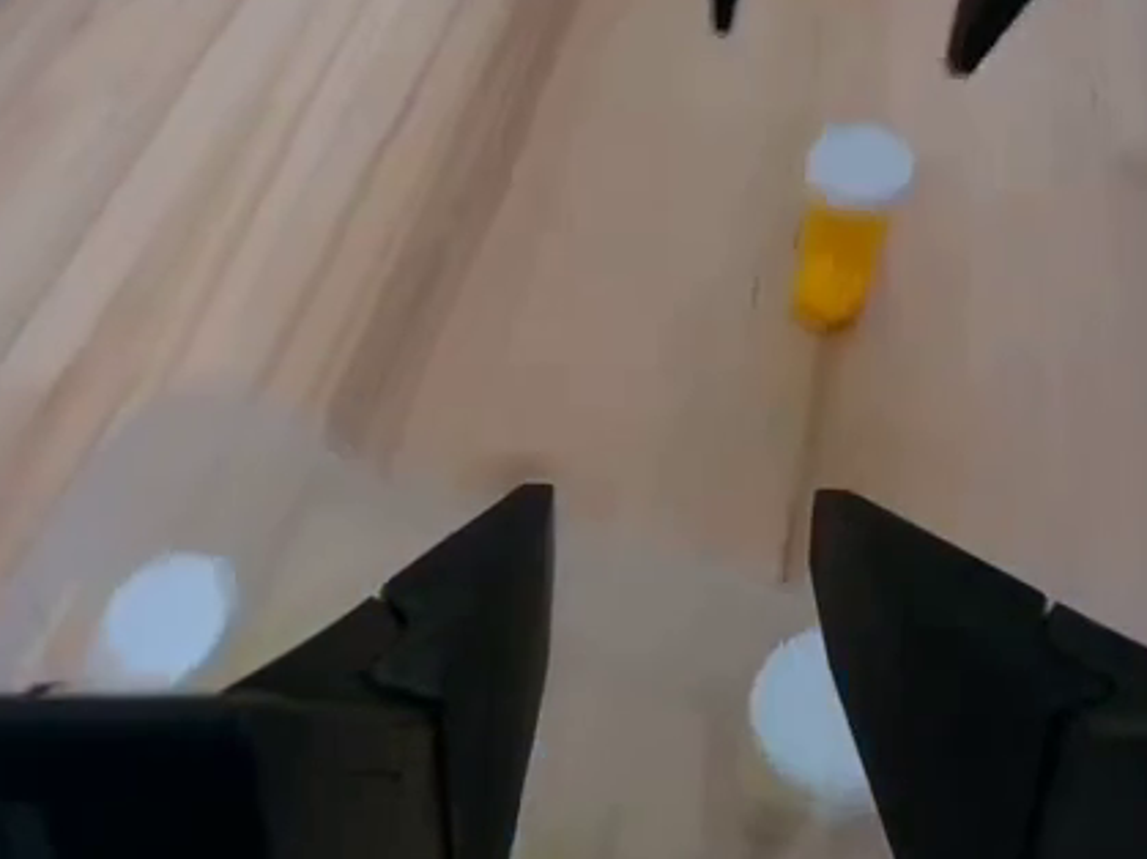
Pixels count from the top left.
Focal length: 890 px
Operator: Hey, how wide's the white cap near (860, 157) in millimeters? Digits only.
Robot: 26
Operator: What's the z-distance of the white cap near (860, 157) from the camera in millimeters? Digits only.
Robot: 222
